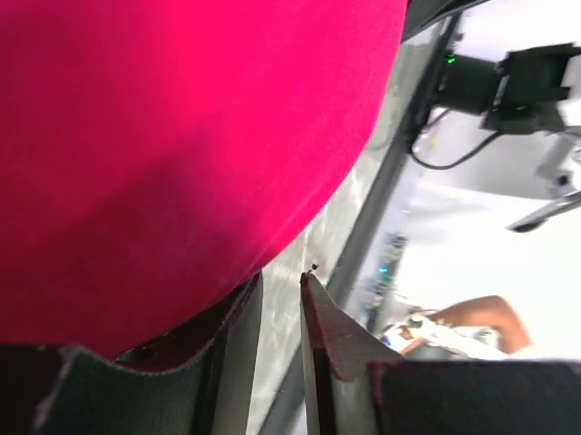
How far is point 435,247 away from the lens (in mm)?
1273

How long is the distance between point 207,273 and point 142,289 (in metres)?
0.02

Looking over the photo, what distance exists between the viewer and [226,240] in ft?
0.39

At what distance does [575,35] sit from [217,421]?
2.753 ft

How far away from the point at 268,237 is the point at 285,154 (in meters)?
0.03

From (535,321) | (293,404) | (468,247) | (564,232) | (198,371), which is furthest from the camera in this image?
(468,247)

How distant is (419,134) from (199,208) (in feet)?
1.33

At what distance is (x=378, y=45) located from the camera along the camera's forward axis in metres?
0.14

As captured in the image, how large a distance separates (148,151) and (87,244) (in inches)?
0.90

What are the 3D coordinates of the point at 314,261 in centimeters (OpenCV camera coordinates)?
(1.5, 2.8, 25.6)

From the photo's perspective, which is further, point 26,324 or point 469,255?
point 469,255

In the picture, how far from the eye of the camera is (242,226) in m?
0.12

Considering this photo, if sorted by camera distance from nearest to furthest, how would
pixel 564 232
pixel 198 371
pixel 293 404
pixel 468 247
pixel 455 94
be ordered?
pixel 198 371 → pixel 293 404 → pixel 455 94 → pixel 564 232 → pixel 468 247

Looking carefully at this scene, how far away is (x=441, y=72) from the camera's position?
470mm

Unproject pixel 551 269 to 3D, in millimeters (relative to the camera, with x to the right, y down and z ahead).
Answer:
(690, 138, 1061)

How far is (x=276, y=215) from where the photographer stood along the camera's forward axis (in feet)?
0.44

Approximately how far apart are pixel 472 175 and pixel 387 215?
0.71 meters

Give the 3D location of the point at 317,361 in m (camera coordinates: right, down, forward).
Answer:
(0.005, 0.026, 0.073)

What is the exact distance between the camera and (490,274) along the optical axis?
117.1 cm

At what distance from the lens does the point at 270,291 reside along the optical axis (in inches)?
7.59

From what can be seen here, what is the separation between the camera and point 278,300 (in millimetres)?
212

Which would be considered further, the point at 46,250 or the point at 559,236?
the point at 559,236
